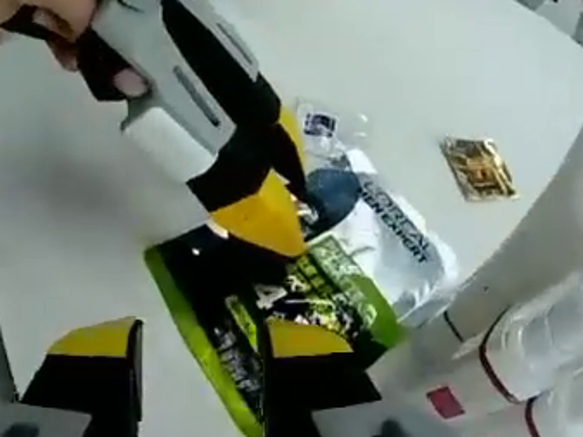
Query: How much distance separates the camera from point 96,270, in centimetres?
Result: 17.2 centimetres
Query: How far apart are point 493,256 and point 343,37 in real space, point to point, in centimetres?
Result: 31.9 centimetres
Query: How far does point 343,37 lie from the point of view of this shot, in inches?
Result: 14.5 inches
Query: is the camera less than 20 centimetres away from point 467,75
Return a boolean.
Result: False
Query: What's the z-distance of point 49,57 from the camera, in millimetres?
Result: 277 millimetres
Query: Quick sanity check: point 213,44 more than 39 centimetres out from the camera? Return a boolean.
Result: False
